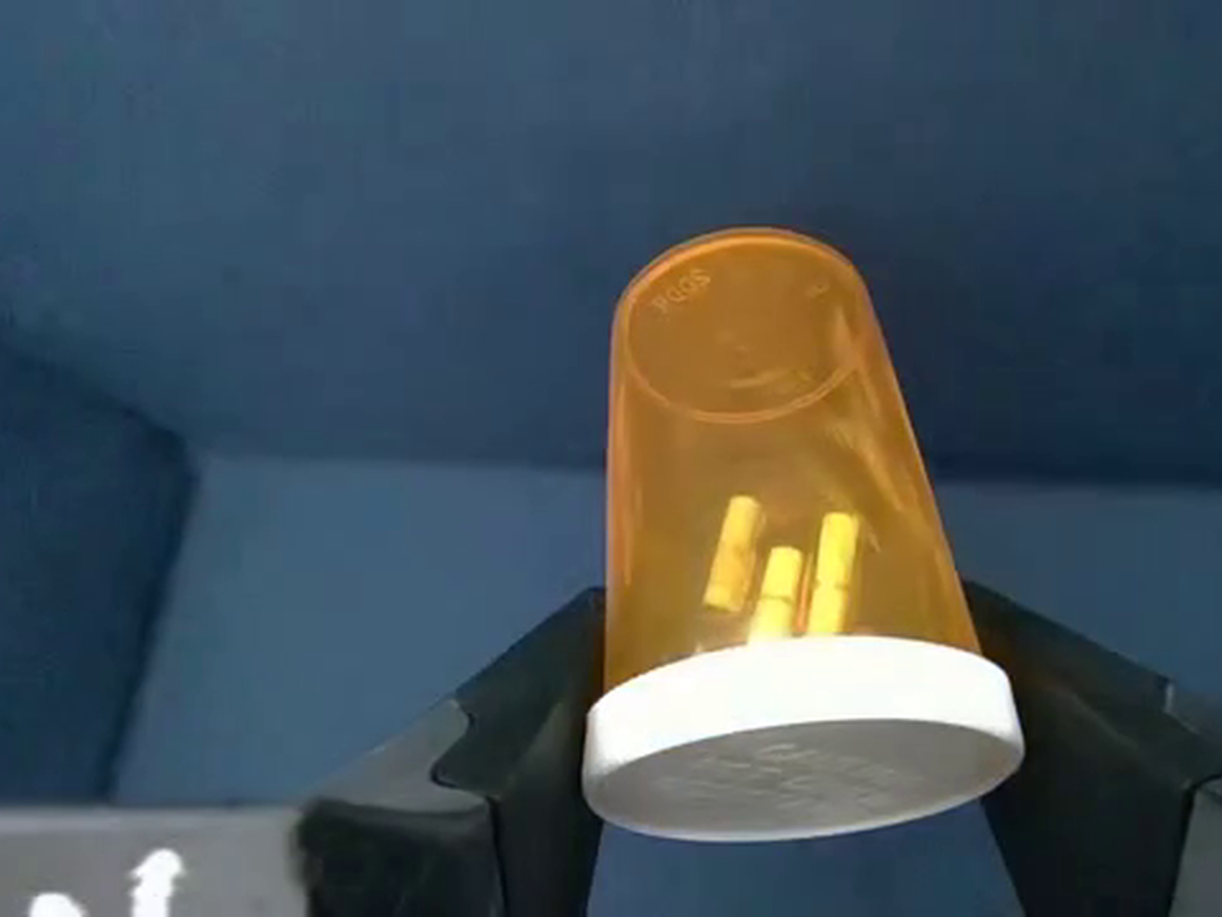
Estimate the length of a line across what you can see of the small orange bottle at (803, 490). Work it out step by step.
True span ≈ 7.6 cm
Opposite edges: (803, 238), (803, 836)
Apparent span = 836 - 238 = 598 px
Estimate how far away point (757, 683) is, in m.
0.070
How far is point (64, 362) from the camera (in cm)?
18.8
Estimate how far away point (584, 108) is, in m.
0.107
